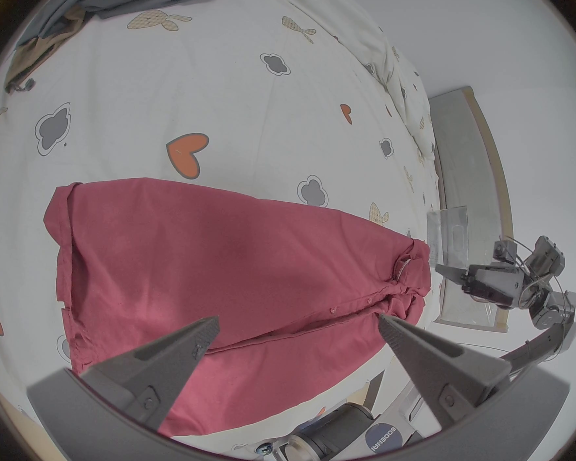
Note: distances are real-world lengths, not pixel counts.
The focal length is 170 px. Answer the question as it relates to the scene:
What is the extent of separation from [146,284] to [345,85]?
1.399ft

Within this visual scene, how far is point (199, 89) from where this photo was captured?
0.414ft

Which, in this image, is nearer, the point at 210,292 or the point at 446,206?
the point at 210,292

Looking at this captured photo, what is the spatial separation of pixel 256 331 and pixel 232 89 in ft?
0.79

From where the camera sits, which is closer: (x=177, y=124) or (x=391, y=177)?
(x=177, y=124)

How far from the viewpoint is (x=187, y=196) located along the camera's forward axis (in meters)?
0.11

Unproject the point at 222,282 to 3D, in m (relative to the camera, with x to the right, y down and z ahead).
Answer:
(-0.051, 0.040, 0.125)

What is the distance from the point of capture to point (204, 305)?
0.378 ft

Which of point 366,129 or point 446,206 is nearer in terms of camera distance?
point 366,129

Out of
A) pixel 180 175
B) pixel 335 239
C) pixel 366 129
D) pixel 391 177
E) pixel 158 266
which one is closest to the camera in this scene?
pixel 158 266

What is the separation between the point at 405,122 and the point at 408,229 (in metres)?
0.39

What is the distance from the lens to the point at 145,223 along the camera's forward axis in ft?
0.32

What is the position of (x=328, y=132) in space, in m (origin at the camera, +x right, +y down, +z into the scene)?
(0.057, -0.143, 0.223)

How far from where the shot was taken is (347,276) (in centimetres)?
21.9

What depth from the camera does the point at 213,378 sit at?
0.332 ft

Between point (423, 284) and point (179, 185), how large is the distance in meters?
0.44

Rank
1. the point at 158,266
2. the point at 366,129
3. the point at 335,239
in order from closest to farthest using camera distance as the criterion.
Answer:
the point at 158,266, the point at 335,239, the point at 366,129

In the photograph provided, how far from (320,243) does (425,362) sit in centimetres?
15.5

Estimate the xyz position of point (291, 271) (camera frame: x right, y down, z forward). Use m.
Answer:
(0.003, 0.041, 0.168)

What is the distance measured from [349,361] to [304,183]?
0.824 ft

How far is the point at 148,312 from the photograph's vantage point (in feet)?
0.30

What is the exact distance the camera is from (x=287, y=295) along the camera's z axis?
0.16m

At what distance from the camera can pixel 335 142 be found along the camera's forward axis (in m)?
0.23
